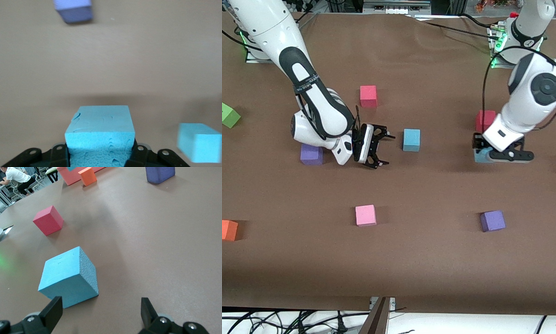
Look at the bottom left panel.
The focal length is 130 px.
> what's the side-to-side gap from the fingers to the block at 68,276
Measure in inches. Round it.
2 inches left
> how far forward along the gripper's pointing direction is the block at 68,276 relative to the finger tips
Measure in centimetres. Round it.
About 1 centimetre
